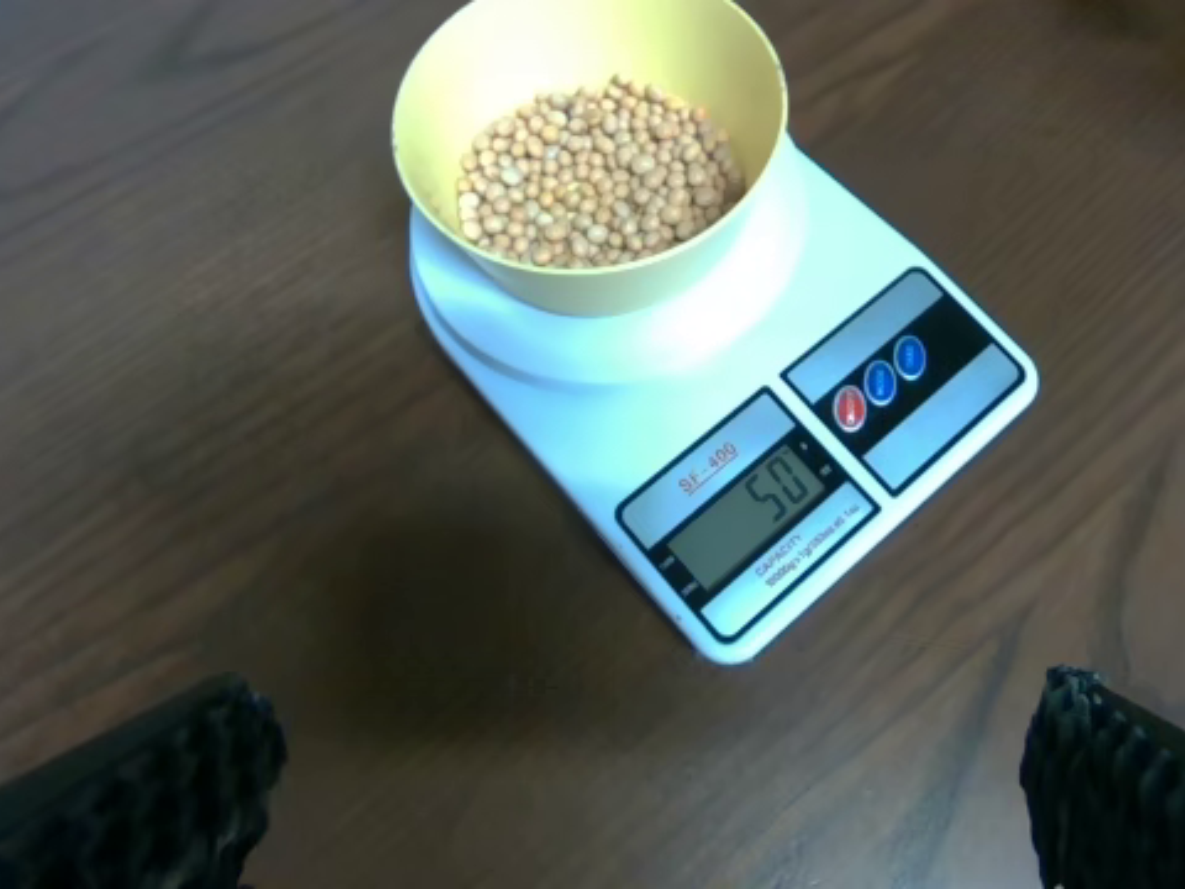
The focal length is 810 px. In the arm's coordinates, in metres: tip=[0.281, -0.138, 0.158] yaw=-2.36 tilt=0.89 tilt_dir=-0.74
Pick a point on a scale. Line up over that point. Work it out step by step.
Scale: at (566, 423)
Spot straight below the gripper: (681, 780)
Offset right in the image ≈ -0.037 m
Offset up in the image ≈ 0.107 m
Image right, in the arm's axes = (cos(yaw), sin(yaw)) = (cos(-2.36), sin(-2.36)) = (-0.710, -0.704)
Image up, in the arm's axes = (-sin(yaw), cos(yaw)) = (0.704, -0.710)
Move = offset right × image right + offset up × image up = -0.037 × (-0.710, -0.704) + 0.107 × (0.704, -0.710) = (0.102, -0.050) m
Target = tip + move = (0.281, -0.138) + (0.102, -0.050) = (0.383, -0.188) m
Distance to move = √(0.102² + (-0.050)²) = 0.114 m
Lined up before moving (within 0.02 m)? 0.114 ≥ 0.02, so no
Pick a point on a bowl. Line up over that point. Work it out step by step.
Bowl: at (601, 282)
Spot straight below the gripper: (681, 780)
Offset right in the image ≈ -0.022 m
Offset up in the image ≈ 0.130 m
Image right, in the arm's axes = (cos(yaw), sin(yaw)) = (cos(-2.36), sin(-2.36)) = (-0.710, -0.704)
Image up, in the arm's axes = (-sin(yaw), cos(yaw)) = (0.704, -0.710)
Move = offset right × image right + offset up × image up = -0.022 × (-0.710, -0.704) + 0.130 × (0.704, -0.710) = (0.107, -0.077) m
Target = tip + move = (0.281, -0.138) + (0.107, -0.077) = (0.388, -0.215) m
Distance to move = √(0.107² + (-0.077)²) = 0.132 m
Lined up before moving (within 0.02 m)? 0.132 ≥ 0.02, so no
